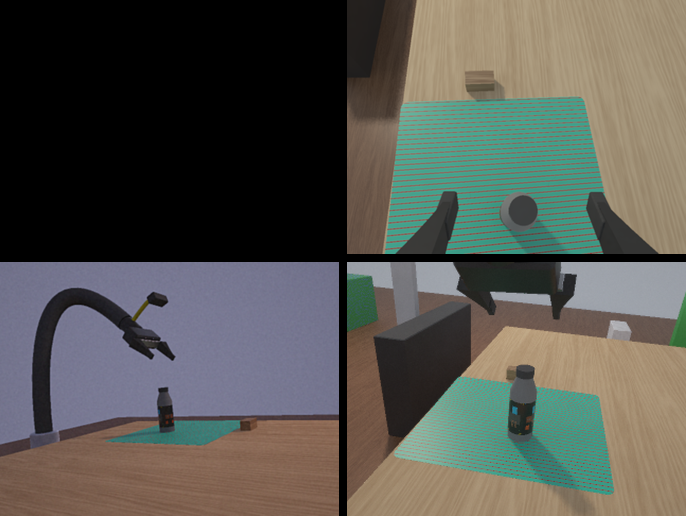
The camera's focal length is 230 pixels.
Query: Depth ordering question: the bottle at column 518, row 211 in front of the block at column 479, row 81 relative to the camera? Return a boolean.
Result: true
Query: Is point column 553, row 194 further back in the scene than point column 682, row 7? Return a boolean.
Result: false
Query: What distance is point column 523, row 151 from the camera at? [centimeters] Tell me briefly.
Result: The camera is 39.5 cm from point column 523, row 151.
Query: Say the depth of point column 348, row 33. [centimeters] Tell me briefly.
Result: 95.9 cm.
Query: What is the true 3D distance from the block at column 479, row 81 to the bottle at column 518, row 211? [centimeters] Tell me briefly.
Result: Just about 25.4 cm.
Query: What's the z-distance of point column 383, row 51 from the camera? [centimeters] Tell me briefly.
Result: It's 118.6 cm away.
